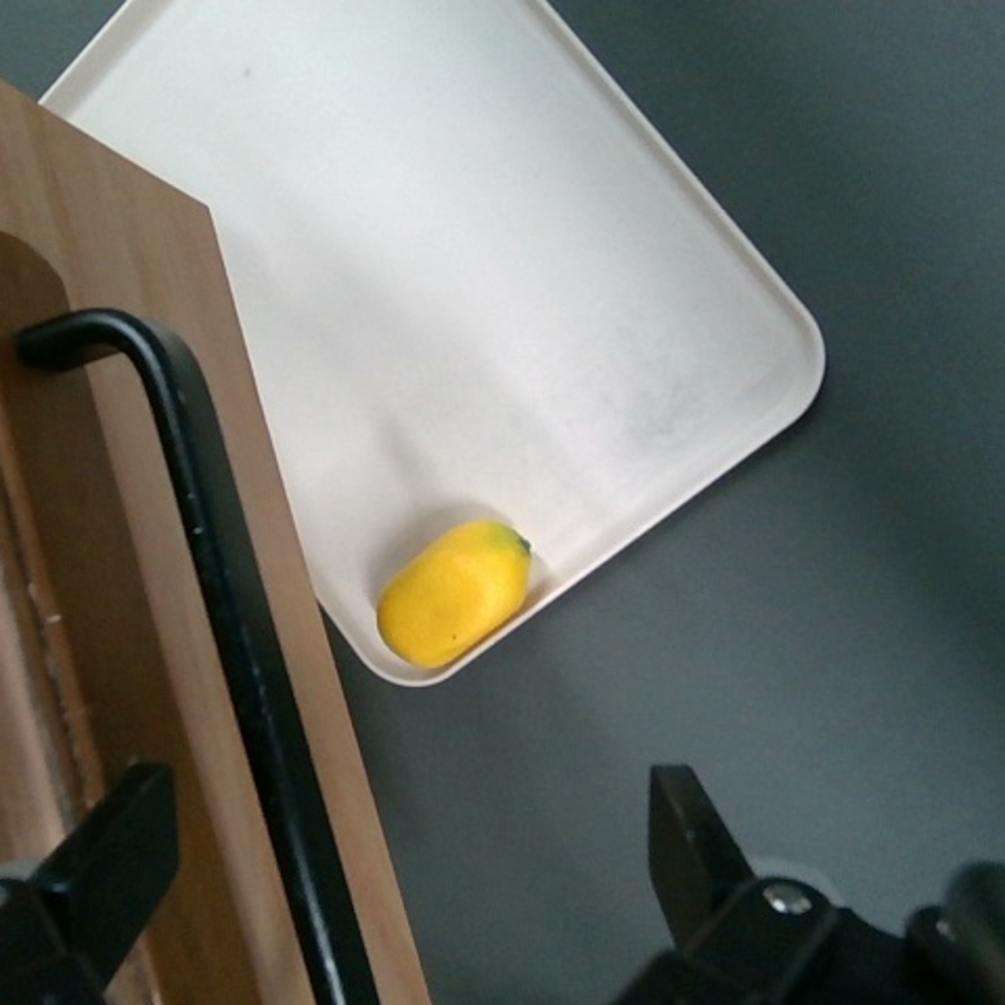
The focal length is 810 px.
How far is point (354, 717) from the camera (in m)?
0.430
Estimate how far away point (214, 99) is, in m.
0.419
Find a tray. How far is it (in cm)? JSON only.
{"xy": [507, 315], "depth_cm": 39.0}
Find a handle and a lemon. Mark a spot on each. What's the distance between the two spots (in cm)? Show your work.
Handle: pixel (74, 340), depth: about 15.5 cm
Lemon: pixel (465, 585), depth: about 36.0 cm
Gap in the image plane: about 10.4 cm
Depth gap = 36.0 - 15.5 = 20.5 cm
Straight-line distance = sqrt(gap in the image plane^2 + depth gap^2) = sqrt(10.4^2 + 20.5^2) = 23.0 cm
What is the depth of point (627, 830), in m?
0.397
